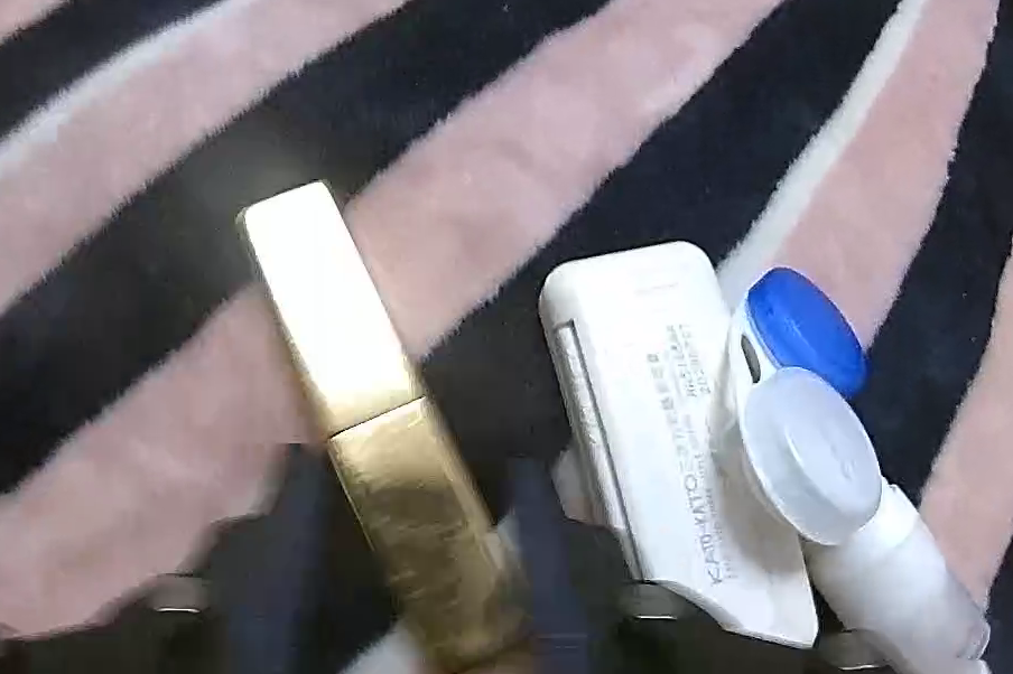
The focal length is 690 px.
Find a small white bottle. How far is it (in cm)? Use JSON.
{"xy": [902, 572], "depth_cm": 9.4}
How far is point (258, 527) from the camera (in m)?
0.092
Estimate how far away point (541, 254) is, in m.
0.136
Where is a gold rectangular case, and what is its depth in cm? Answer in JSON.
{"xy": [381, 438], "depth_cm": 11.1}
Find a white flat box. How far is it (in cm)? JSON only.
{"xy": [667, 427], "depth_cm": 10.8}
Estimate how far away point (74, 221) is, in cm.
13.4
